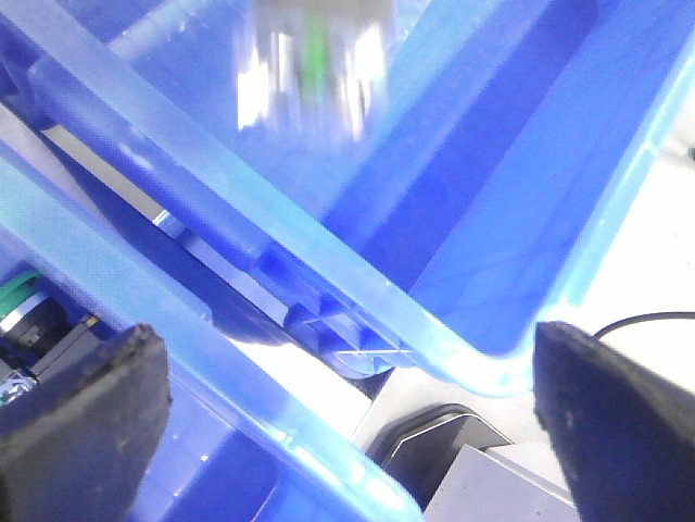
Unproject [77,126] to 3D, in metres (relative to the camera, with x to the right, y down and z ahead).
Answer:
(-0.099, -0.040, 0.197)

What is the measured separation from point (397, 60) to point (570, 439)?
0.362 metres

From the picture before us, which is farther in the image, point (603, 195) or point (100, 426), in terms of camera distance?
point (603, 195)

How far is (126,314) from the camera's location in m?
0.163

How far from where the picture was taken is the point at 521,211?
0.983 feet

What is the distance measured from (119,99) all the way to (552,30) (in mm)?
403

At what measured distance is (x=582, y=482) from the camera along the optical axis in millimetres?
92

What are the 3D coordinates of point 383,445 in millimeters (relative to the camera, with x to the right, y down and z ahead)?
(70, 410, 1053)

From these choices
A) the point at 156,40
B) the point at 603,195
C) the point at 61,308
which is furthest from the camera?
the point at 156,40

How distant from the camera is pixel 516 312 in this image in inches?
8.74

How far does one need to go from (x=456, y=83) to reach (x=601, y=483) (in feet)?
1.234

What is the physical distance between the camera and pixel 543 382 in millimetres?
102

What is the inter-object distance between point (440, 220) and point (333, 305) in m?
0.193

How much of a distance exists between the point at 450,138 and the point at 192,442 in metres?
0.273

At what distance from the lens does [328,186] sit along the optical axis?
0.367 metres

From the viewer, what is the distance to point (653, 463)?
0.242ft

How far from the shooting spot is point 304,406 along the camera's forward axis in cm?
17.3

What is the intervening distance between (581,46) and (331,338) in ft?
1.156

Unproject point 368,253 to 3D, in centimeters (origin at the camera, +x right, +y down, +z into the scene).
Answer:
(1.4, 1.2, 36.3)

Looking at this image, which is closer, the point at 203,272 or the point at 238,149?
the point at 203,272

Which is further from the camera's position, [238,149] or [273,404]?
[238,149]

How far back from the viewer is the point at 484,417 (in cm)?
111.0

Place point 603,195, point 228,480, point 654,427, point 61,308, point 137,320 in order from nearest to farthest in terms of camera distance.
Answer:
1. point 654,427
2. point 137,320
3. point 603,195
4. point 61,308
5. point 228,480
